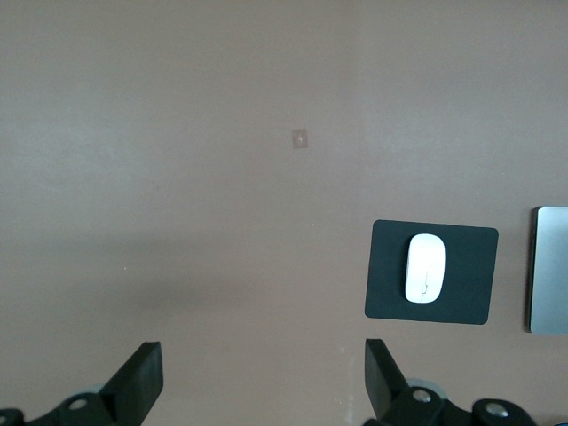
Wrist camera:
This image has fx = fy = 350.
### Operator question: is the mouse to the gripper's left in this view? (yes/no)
No

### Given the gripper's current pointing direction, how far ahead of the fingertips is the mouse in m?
0.375 m

